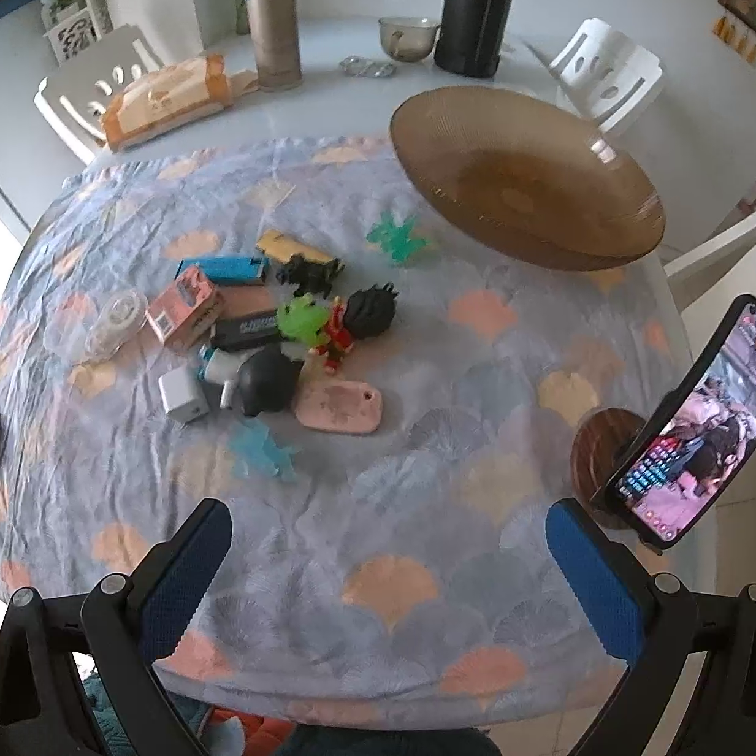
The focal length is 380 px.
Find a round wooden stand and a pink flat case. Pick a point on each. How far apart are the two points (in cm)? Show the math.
Round wooden stand: pixel (596, 449), depth: about 23.8 cm
Pink flat case: pixel (338, 404), depth: about 24.3 cm
Gap across the image: about 18.3 cm
Depth gap = 24.3 - 23.8 = 0.5 cm
Total distance = sqrt(gap across the image^2 + depth gap^2) = sqrt(18.3^2 + 0.5^2) = 18.3 cm
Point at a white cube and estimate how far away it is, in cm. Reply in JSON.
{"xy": [183, 398], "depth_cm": 22.0}
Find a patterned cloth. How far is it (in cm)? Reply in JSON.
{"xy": [382, 481], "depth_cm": 23.3}
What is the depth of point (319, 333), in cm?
24.0
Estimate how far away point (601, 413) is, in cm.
25.3
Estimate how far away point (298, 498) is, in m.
0.23
